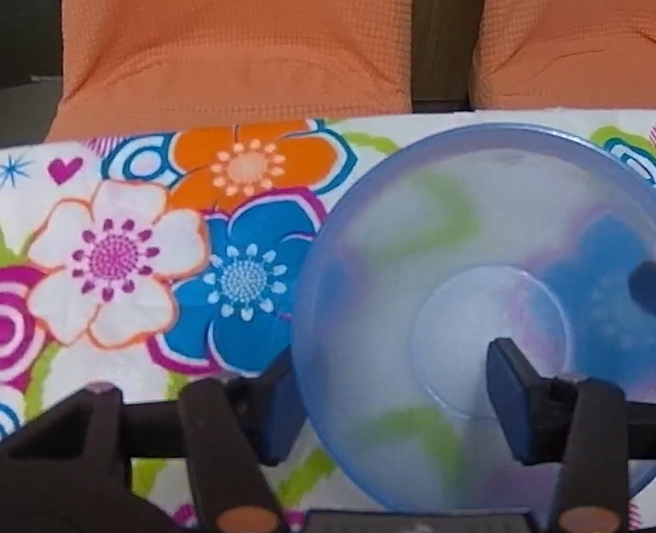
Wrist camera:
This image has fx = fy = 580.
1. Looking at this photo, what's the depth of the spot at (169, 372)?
17.9 centimeters.
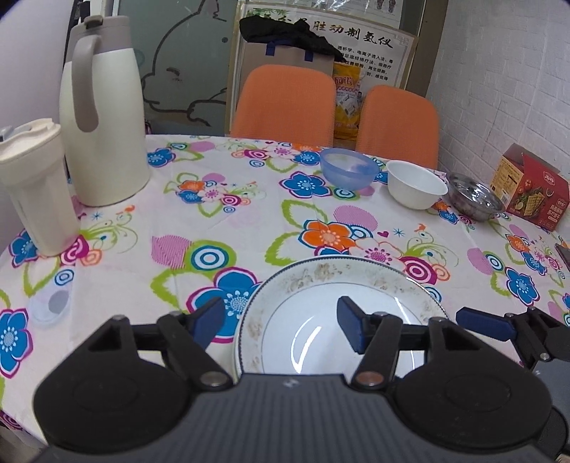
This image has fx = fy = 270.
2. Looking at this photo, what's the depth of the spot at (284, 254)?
28.7 centimeters.
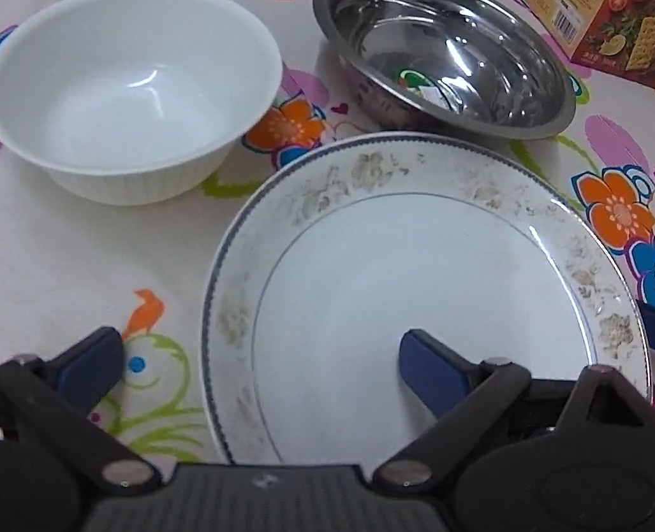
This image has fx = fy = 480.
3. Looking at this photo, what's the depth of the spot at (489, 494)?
5.8 centimeters.
